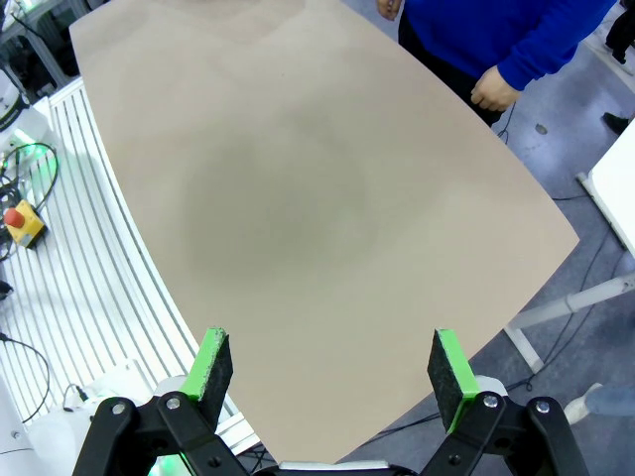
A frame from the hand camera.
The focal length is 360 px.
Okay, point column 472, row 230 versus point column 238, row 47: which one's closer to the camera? point column 472, row 230
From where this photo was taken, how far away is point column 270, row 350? 44.9 centimetres
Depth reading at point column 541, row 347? 127.8 centimetres
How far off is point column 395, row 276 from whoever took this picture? 48.6 centimetres
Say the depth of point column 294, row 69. 61.3 centimetres
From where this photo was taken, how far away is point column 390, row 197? 52.6 centimetres
